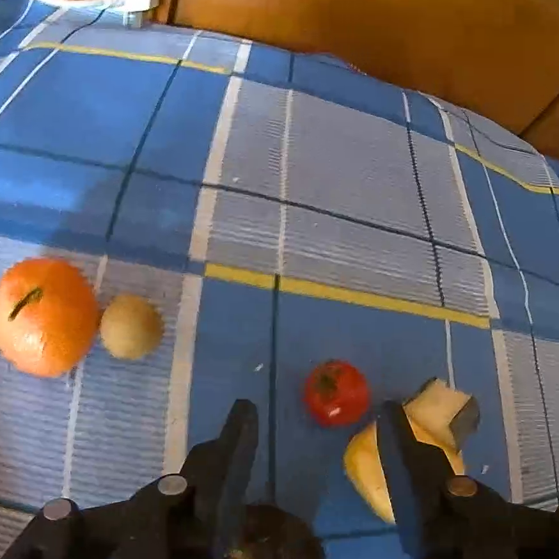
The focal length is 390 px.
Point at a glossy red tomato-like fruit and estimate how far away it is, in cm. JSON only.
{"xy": [337, 393], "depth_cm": 14.8}
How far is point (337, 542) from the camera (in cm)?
13.9
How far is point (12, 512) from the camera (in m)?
0.094
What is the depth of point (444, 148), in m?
0.282
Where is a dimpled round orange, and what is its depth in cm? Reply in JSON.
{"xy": [43, 316], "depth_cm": 10.3}
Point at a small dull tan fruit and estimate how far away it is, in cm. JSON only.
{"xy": [130, 326], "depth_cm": 12.6}
